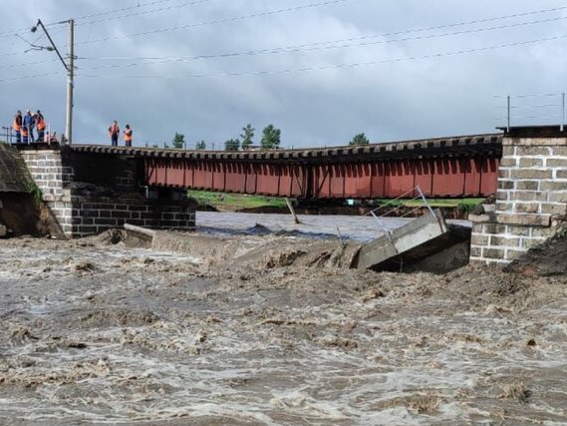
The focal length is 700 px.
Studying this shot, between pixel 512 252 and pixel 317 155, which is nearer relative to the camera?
pixel 512 252

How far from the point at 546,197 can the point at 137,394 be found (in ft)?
37.2

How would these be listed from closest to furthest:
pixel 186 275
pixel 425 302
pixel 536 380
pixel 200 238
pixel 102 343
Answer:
pixel 536 380 → pixel 102 343 → pixel 425 302 → pixel 186 275 → pixel 200 238

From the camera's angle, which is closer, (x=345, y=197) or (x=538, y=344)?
(x=538, y=344)

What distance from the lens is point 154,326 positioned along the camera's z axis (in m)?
11.6

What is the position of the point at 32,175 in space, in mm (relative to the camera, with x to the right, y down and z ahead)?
(-11176, -1685, 31181)

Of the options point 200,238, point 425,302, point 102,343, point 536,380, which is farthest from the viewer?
point 200,238

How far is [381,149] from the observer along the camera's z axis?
21.7m

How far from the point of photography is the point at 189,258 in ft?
74.6

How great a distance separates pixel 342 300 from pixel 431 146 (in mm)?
7114

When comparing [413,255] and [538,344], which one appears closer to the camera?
[538,344]

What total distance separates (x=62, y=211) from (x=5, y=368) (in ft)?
74.1

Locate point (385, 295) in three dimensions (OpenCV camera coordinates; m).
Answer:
(2.22, 1.81, 15.27)

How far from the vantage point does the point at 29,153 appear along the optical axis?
31478 mm

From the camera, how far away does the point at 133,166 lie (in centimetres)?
3259

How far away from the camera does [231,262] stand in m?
20.2

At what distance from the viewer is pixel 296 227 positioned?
43154 millimetres

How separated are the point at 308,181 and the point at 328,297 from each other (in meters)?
11.8

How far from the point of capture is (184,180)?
30687 mm

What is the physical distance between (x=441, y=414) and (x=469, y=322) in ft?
18.5

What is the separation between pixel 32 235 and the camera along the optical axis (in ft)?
96.5

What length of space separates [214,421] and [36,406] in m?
1.90

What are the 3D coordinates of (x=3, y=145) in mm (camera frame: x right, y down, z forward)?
(-12781, -3093, 31983)
